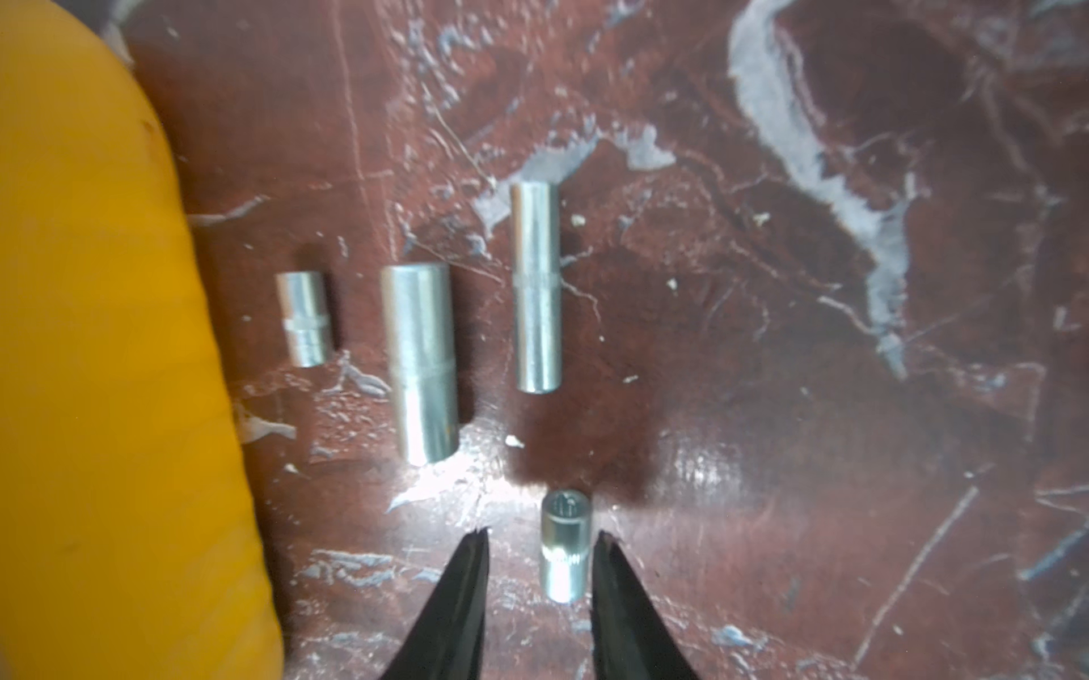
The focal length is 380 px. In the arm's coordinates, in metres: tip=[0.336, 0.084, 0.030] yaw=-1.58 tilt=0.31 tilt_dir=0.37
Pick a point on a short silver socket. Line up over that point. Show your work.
Short silver socket: pixel (566, 547)
Where the gripper would land: (542, 528)
Offset right in the image: about 0.007 m
Offset up in the image: about -0.004 m
Image right, in the arm's axes = (cos(yaw), sin(yaw)) = (cos(-1.58), sin(-1.58)) = (-0.009, -1.000)
Image up, in the arm's axes = (-sin(yaw), cos(yaw)) = (1.000, -0.009)
Move = offset right * image right + offset up * image up = 0.007 * (-0.009, -1.000) + (-0.004) * (1.000, -0.009) = (-0.004, -0.007) m
Goal = tip + move = (0.336, 0.084) + (-0.004, -0.007) = (0.332, 0.077) m
Length of the move = sqrt((-0.004)^2 + (-0.007)^2) = 0.008 m
Lined up before moving (within 0.02 m)? 0.008 < 0.02, so yes
